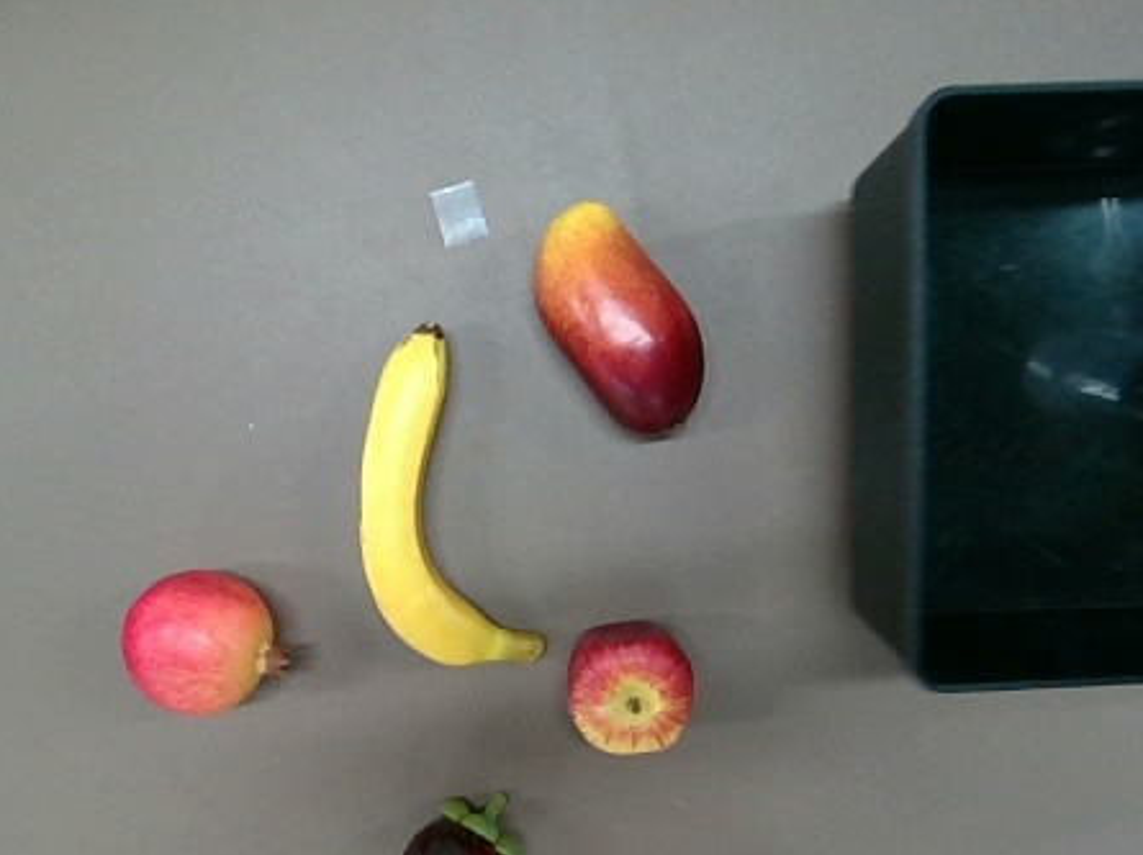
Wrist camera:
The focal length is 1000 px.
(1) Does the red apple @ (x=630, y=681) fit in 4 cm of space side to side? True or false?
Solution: false
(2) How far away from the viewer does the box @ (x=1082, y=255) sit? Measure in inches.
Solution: 20.3 in
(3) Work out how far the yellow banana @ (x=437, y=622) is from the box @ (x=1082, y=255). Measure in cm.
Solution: 38.9 cm
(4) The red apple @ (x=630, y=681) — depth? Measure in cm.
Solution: 50.4 cm
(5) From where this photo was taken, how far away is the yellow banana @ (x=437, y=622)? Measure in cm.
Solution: 53.4 cm
